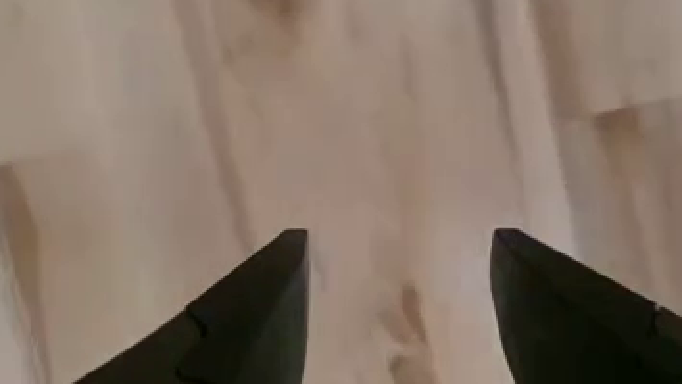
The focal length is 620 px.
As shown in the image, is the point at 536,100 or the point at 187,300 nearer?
the point at 536,100

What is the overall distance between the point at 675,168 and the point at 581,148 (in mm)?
23

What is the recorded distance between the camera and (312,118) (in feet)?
0.569

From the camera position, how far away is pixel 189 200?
0.617ft

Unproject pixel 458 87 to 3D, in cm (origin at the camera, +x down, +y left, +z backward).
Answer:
(-2.8, -3.1, -16.2)

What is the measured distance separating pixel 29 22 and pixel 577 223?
17.1cm

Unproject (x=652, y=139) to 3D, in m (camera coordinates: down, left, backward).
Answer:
(-0.013, -0.078, -0.153)

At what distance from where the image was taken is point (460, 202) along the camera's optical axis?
0.551ft

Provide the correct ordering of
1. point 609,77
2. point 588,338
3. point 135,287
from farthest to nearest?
point 135,287, point 609,77, point 588,338

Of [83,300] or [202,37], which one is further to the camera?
[83,300]

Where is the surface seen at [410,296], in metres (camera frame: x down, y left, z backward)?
(0.029, -0.020, -0.177)

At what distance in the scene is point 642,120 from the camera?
0.500ft

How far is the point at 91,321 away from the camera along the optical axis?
0.206 metres

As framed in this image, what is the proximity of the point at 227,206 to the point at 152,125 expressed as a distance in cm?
3.3

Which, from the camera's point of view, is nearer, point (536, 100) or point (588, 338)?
point (588, 338)

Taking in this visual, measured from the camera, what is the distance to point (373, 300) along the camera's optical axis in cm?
18.0

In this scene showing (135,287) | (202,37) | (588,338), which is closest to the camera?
(588,338)

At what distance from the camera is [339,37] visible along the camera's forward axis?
0.547ft

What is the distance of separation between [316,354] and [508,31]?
0.352 ft

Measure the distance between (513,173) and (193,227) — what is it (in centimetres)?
9.5

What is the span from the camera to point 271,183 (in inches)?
7.10

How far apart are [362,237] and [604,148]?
69mm

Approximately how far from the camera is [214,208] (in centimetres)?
18.6
